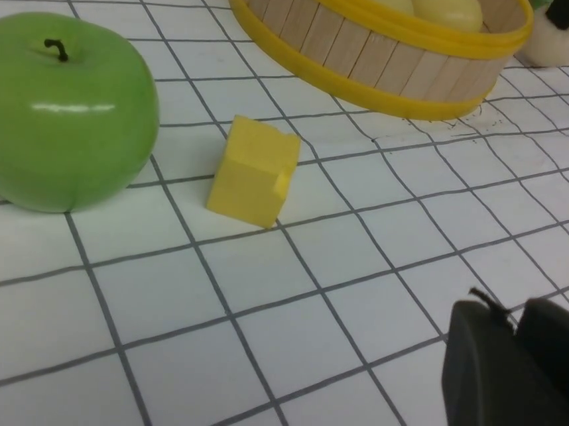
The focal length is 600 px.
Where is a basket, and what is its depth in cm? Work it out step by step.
Location: (412, 69)
Opposite edges: (249, 34), (528, 34)
Size in the image = 528 - 249 = 279 px
Real size ~ 18.8 cm
Distance from the camera = focal length * real size / size in the image = 600 * 18.8 / 279 = 40.4 cm
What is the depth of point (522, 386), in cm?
8.8
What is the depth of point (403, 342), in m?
0.27
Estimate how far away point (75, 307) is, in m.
0.23
